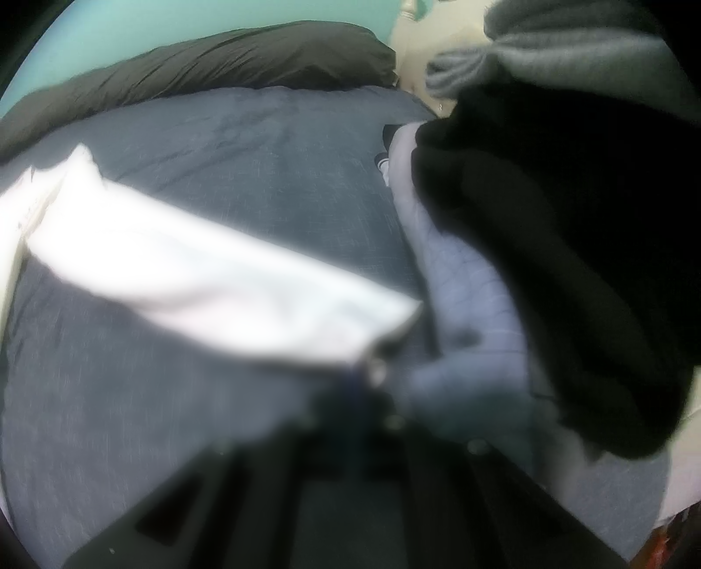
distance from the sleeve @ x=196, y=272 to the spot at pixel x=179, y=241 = 4.9 cm
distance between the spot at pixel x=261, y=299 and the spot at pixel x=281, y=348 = 3.2 cm
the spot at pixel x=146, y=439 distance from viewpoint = 10.6 cm
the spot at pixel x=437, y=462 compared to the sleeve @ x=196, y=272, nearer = the spot at pixel x=437, y=462
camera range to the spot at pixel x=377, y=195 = 29.9 cm
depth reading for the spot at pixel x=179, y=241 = 17.7 cm
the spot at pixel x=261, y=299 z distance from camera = 14.8 cm
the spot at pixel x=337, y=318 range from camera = 14.1 cm
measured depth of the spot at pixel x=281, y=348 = 13.7 cm
